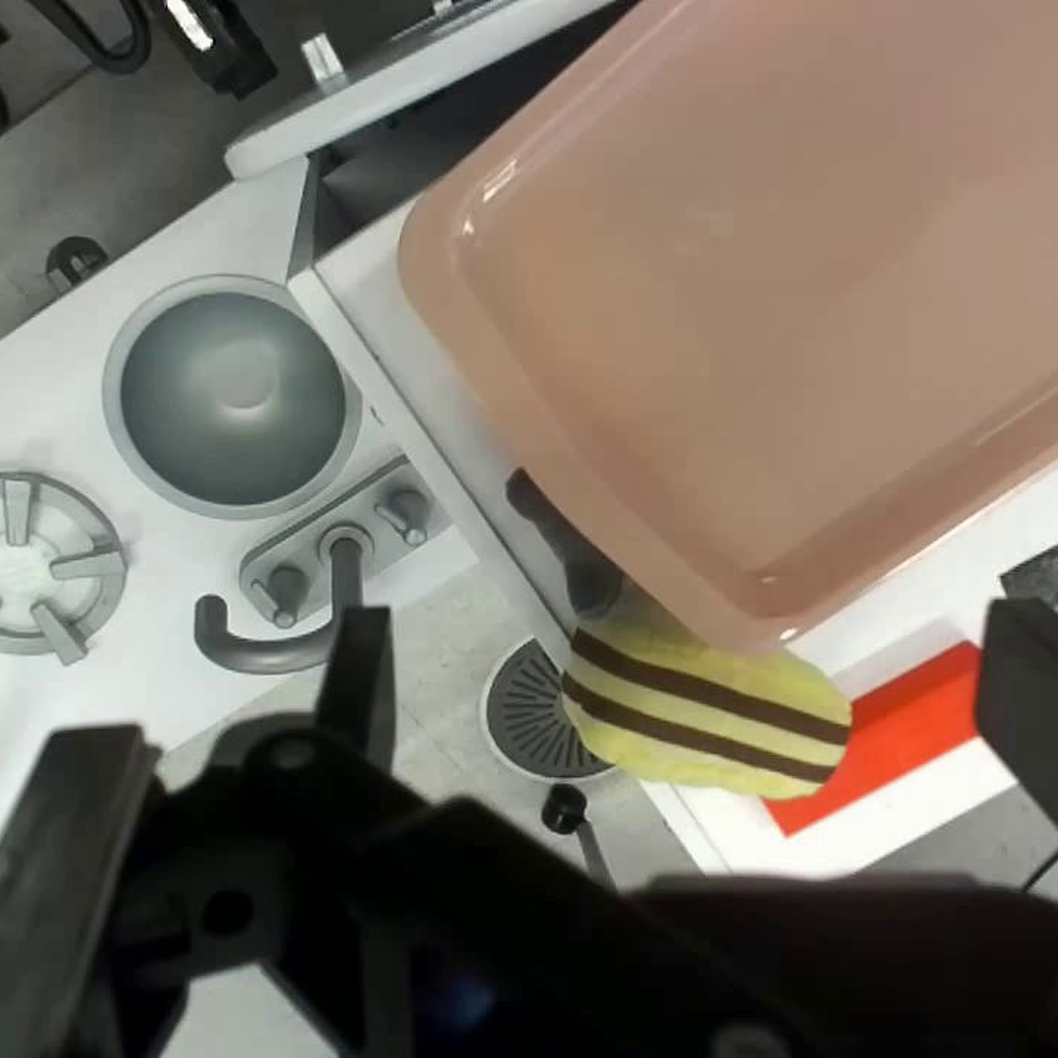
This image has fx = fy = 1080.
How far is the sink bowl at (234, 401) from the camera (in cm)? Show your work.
Real span ~ 15.6 cm
Edge pixels: (154, 298), (294, 505)
Span in the image = sqrt((294 - 154)**2 + (505 - 298)**2) = 250 px
Depth = focal length * real span / span in the image = 1080 * 15.6 / 250 = 67.4 cm
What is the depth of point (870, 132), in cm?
23.9
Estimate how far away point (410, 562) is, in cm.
73.0
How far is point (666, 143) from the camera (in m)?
0.235
